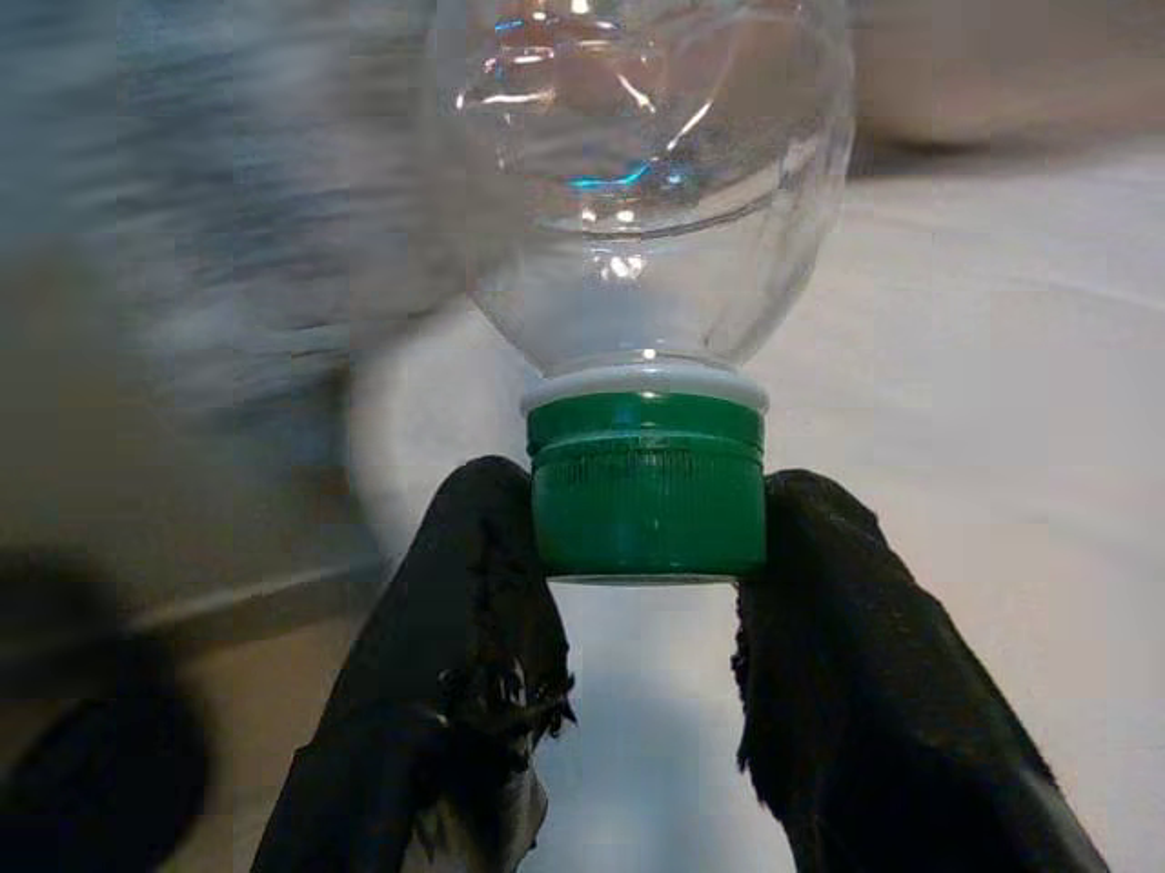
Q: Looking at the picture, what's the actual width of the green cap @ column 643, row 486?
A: About 1.0 in
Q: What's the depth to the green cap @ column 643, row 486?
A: About 3.0 in
